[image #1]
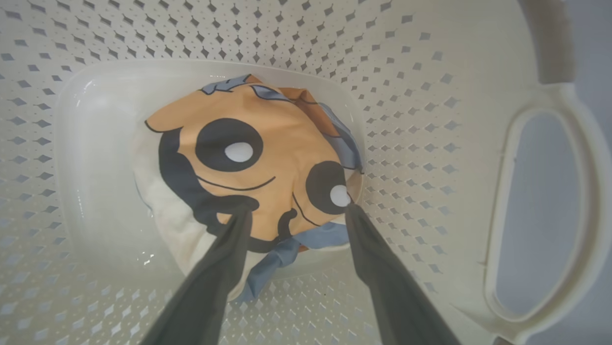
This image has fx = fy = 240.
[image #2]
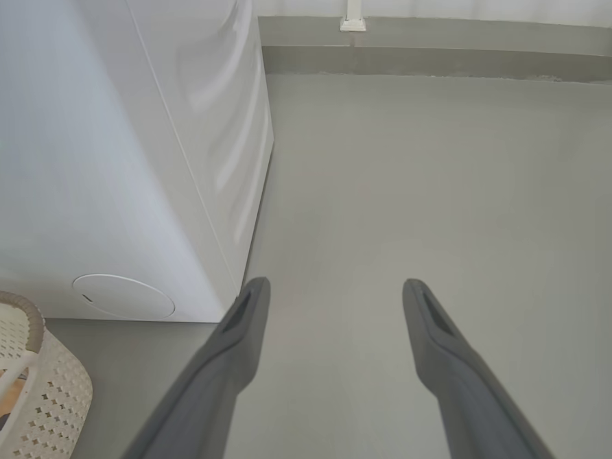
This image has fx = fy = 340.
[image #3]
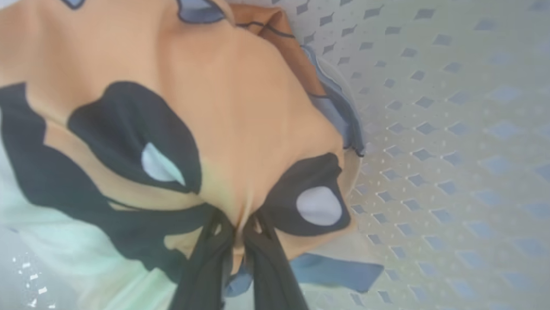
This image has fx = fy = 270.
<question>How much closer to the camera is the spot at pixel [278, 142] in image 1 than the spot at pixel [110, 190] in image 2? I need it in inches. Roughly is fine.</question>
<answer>4 inches.</answer>
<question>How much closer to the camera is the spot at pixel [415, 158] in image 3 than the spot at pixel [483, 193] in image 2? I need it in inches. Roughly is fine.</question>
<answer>19 inches.</answer>
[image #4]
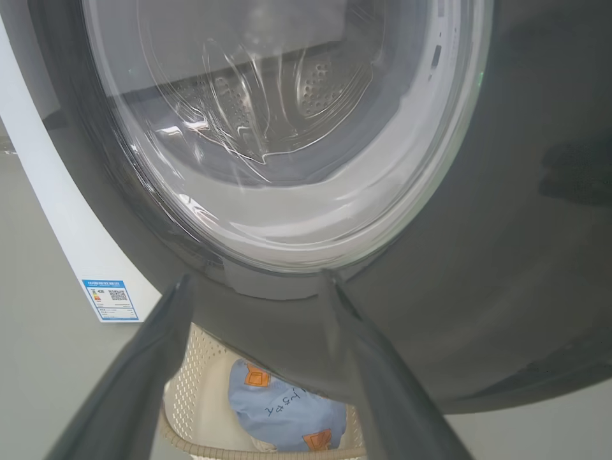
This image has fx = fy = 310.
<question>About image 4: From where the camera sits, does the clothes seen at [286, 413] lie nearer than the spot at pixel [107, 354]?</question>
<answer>Yes.</answer>
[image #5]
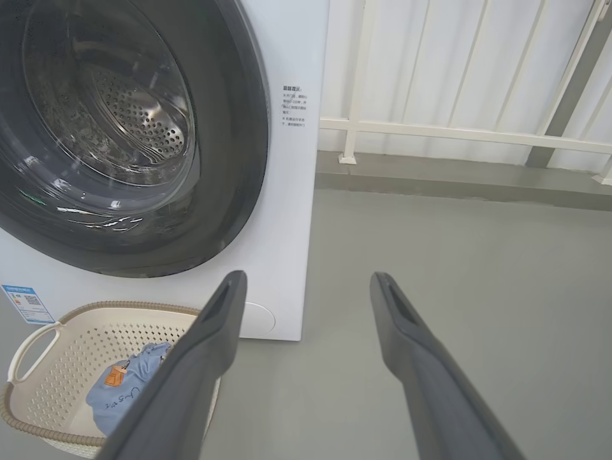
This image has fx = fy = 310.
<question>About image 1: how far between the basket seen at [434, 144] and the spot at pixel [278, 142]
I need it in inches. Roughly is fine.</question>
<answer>Approx. 4 inches.</answer>
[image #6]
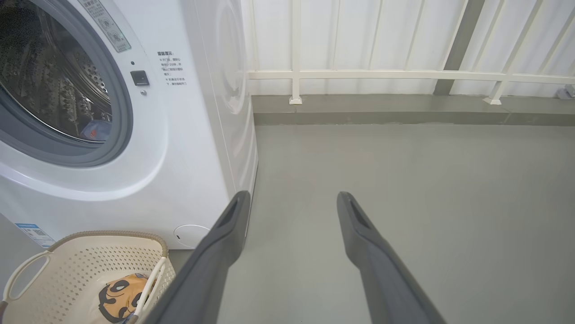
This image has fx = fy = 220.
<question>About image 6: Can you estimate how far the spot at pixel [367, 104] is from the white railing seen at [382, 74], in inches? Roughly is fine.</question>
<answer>Approx. 6 inches.</answer>
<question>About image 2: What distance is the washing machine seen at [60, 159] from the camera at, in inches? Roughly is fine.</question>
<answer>Approx. 10 inches.</answer>
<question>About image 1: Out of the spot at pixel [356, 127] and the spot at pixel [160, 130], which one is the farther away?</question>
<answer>The spot at pixel [356, 127].</answer>
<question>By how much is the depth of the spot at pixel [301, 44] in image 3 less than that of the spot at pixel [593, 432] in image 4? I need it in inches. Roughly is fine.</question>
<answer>15 inches.</answer>
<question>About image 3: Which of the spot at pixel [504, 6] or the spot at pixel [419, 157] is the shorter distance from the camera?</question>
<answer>The spot at pixel [504, 6].</answer>
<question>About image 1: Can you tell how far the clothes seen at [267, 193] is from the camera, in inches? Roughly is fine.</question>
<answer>Approx. 6 inches.</answer>
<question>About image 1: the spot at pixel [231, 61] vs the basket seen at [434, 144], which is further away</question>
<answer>The spot at pixel [231, 61].</answer>
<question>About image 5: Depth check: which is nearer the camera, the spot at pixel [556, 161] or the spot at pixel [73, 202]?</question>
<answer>The spot at pixel [73, 202].</answer>
